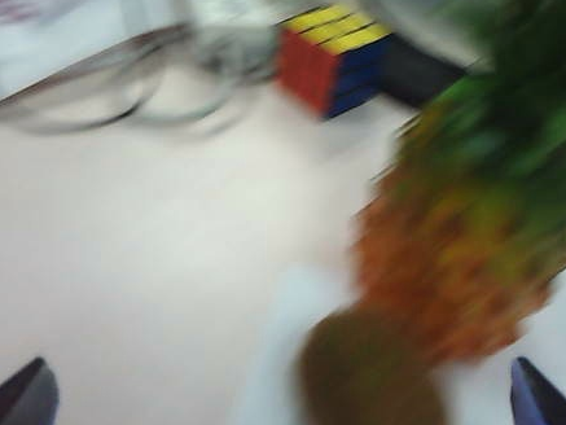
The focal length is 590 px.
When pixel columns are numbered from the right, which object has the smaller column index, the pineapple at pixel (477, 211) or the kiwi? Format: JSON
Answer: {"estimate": "the pineapple"}
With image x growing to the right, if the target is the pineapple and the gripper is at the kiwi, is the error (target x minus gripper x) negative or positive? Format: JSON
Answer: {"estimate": "positive"}
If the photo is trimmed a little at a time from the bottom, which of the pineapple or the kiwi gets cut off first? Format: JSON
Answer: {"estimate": "the kiwi"}
